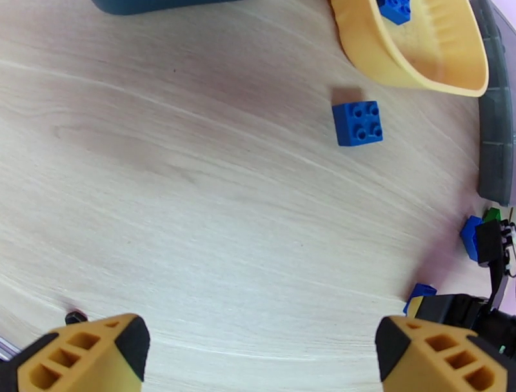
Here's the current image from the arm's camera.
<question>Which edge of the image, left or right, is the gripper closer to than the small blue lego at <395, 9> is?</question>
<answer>left</answer>
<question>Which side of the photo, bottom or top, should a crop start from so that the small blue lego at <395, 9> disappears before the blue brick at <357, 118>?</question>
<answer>top</answer>
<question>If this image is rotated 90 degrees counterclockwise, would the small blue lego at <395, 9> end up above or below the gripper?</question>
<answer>above</answer>
